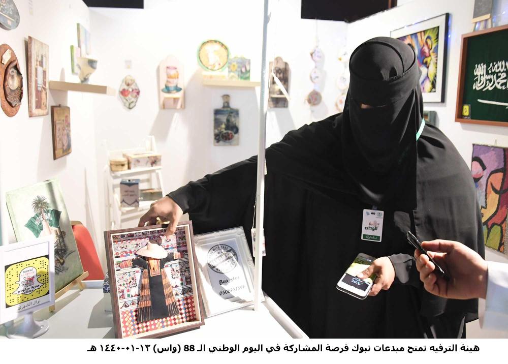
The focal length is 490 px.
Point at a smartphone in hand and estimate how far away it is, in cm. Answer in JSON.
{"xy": [355, 281], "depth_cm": 172.1}
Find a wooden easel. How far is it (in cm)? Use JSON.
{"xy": [69, 286], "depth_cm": 186.1}
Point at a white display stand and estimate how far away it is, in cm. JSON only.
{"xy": [117, 177], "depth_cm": 327.2}
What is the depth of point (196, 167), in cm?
332.1
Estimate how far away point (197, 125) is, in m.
3.595
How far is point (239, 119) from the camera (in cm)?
380.6
